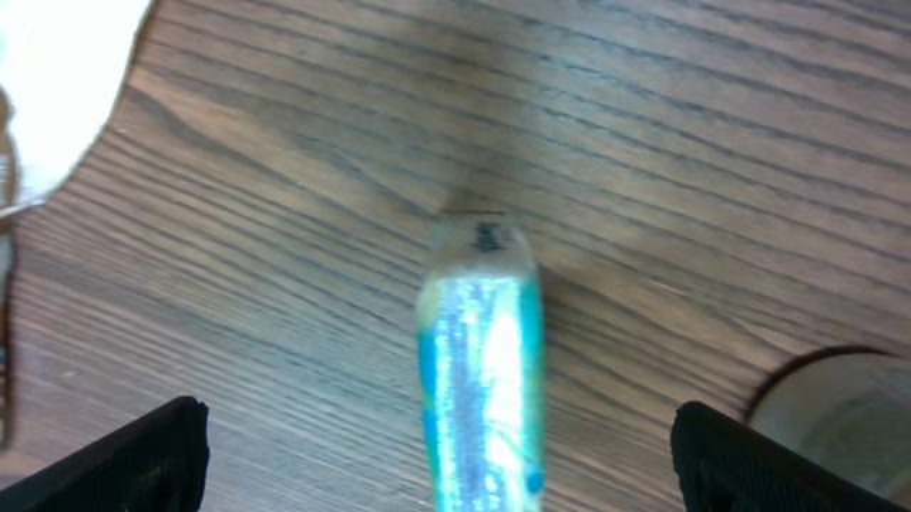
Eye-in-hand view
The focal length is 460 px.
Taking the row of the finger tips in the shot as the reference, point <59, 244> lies above it.
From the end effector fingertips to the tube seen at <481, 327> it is 0.021 meters.
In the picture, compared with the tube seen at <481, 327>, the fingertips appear lower.
